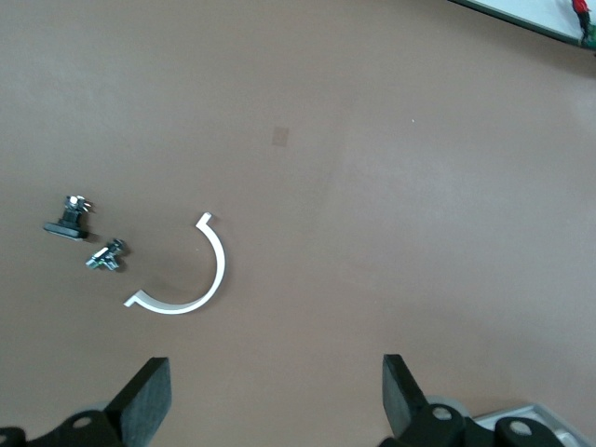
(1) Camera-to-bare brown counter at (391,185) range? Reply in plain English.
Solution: In this image, the depth of the bare brown counter at (391,185) is roughly 58.5 centimeters.
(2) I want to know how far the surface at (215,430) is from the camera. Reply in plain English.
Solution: Measured from the camera, the surface at (215,430) is 61.2 centimeters away.
